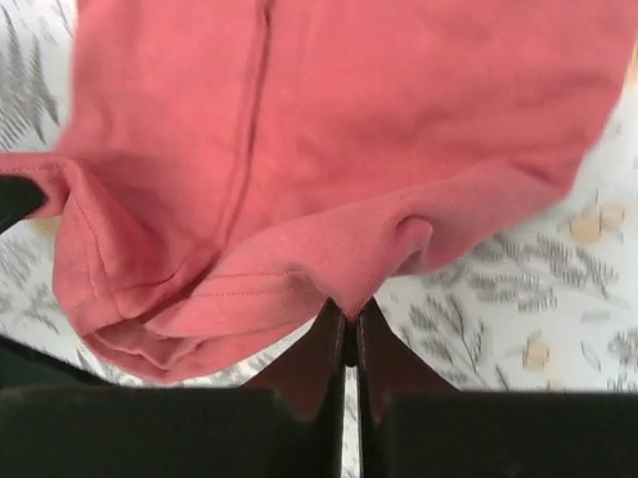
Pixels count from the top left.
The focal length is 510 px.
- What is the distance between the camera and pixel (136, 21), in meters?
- The depth is 0.25 meters.
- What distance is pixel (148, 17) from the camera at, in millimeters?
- 251 millimeters from the camera.
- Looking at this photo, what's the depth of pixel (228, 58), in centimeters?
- The camera is 24 centimeters from pixel (228, 58).
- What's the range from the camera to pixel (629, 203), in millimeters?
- The depth is 184 millimeters.
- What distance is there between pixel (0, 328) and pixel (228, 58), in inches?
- I get 12 inches.
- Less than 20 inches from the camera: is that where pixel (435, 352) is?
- Yes
